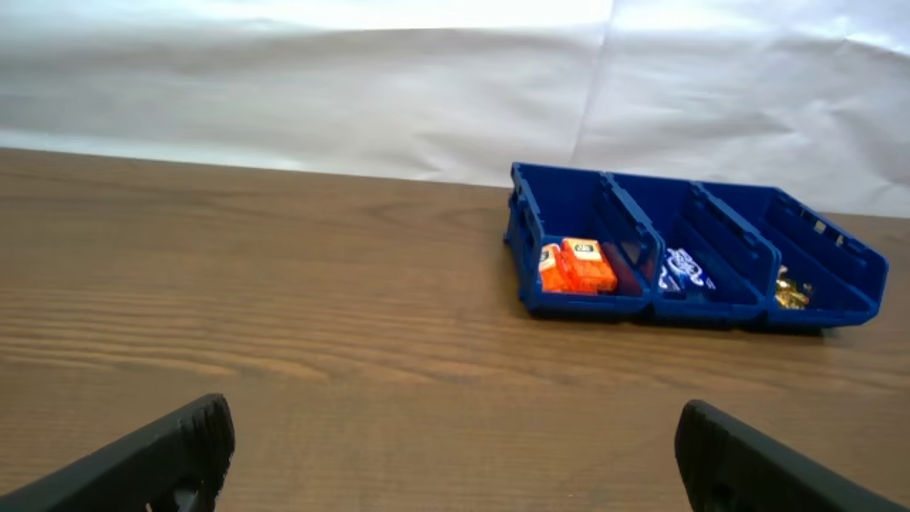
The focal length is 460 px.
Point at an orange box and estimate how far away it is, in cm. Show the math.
Position in the image: (592, 276)
Edge pixels: (566, 265), (609, 265)
Apparent size = 609 - 566 = 43 px
True size ~ 4.0 cm
Depth = focal length * true size / apparent size = 460 * 4.0 / 43 = 42.8 cm
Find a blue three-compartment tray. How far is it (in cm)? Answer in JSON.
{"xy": [747, 229], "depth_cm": 39.4}
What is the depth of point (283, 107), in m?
0.569
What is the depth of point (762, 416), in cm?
33.1
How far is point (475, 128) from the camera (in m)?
0.569
